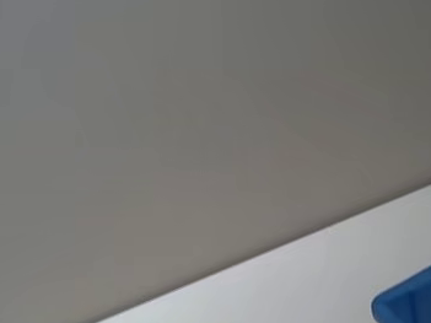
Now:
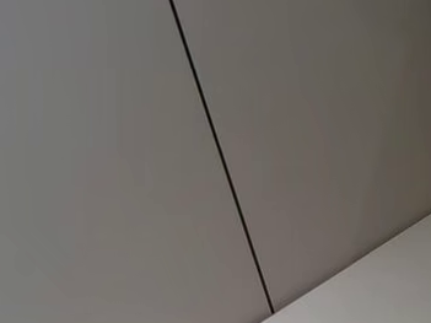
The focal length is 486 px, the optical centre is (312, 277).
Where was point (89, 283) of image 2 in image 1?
[314, 104]
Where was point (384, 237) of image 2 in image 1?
out of view
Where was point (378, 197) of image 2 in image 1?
out of view
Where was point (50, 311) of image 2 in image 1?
[280, 124]
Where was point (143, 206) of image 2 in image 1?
[371, 35]
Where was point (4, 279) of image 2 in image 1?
[250, 88]
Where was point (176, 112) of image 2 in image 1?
out of view
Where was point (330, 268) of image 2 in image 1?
out of view
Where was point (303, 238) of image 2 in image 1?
out of view
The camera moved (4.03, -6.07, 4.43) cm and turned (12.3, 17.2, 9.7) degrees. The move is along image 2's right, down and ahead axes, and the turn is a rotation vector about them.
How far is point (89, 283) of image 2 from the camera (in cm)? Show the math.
Same point in image 1: (314, 104)
Lens distortion: small
Without the rotation = (314, 104) rotated by (-12.3, -17.2, -9.7) degrees = (147, 224)
Parallax in y = 224 - 283 = -59 px
Pixels from centre = 224 - 277 = -53 px
Depth = (focal length * move down - pixels from centre * move ahead) / parallax = (486 * (-6.07) - (-53) * 4.43) / (-59) = (-2950.02 - (-234.79)) / (-59) = -2715.23 / (-59) = 46.0 cm
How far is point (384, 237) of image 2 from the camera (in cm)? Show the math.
Same point in image 1: out of view, so can't triangulate
Depth ~ 70.4 cm
